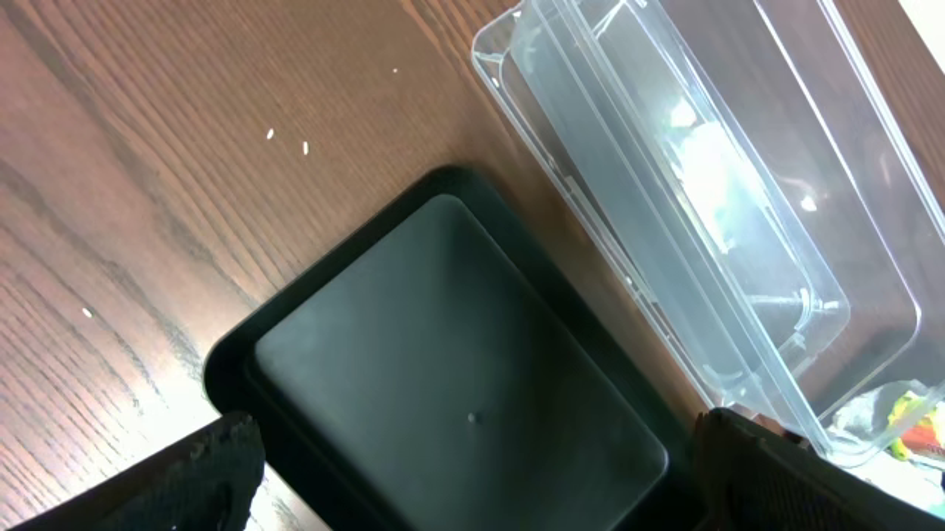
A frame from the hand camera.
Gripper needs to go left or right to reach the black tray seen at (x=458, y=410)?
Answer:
Left, as far as I can tell.
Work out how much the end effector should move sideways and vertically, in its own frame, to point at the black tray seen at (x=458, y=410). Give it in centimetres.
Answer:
It's 1.1 cm to the left and 14.3 cm down.
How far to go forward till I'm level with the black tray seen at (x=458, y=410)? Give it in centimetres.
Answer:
Looks like 16.1 cm.
